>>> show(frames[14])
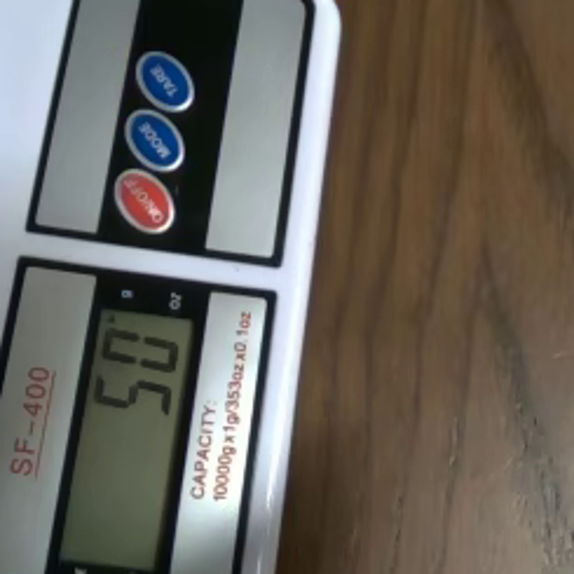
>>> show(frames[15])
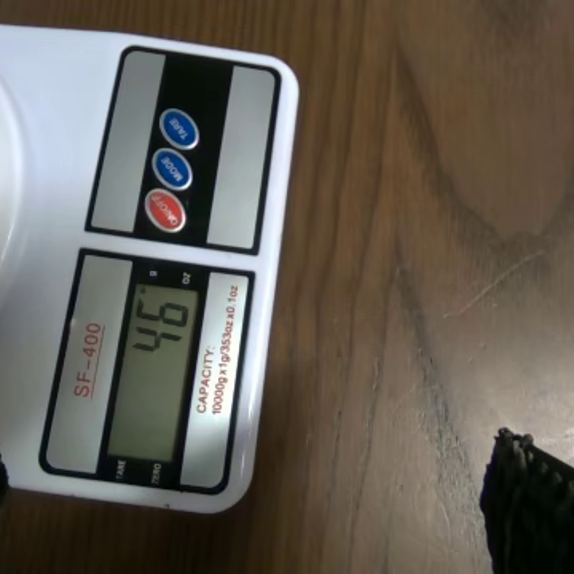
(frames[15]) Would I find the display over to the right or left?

left

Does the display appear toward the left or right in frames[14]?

left

